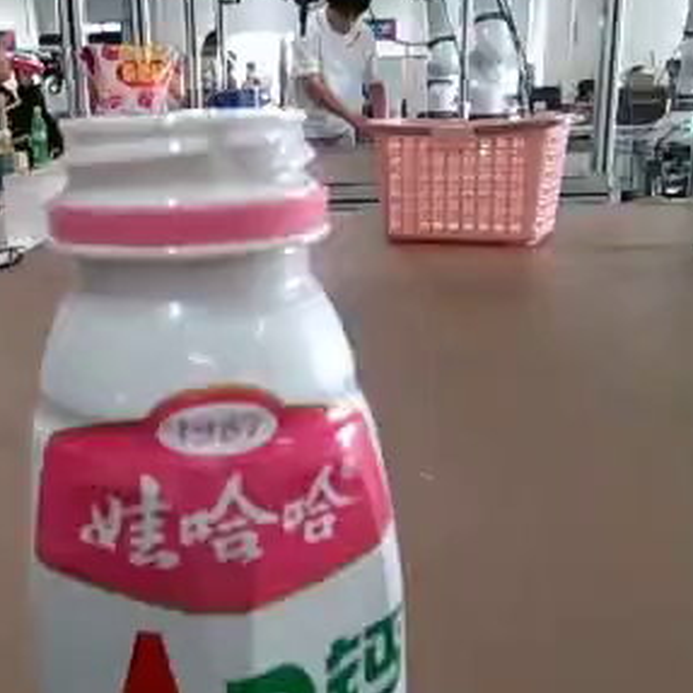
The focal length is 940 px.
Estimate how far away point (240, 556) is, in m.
0.12
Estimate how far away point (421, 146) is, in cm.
136.1
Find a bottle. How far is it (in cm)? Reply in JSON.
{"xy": [213, 554], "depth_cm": 12.3}
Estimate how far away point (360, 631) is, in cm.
13.6
